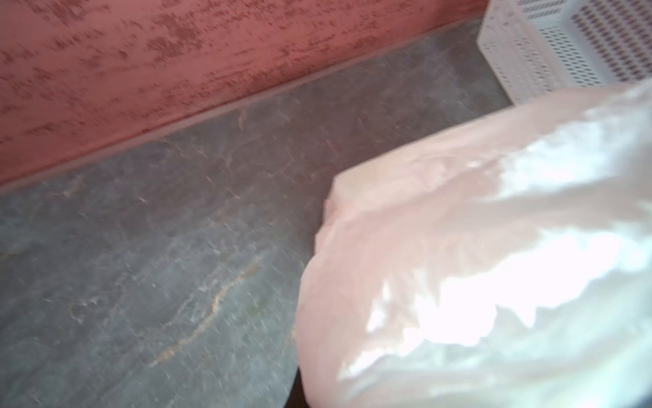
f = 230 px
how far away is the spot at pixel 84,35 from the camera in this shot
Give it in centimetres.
26.0 centimetres or so.
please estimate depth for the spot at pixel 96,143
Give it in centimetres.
Depth: 38.3 centimetres.
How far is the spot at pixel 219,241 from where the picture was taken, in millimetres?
339 millimetres.
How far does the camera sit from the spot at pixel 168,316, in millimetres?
About 310 millimetres from the camera.
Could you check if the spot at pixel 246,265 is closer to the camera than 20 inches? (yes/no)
yes
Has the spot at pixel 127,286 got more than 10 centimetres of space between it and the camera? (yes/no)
yes
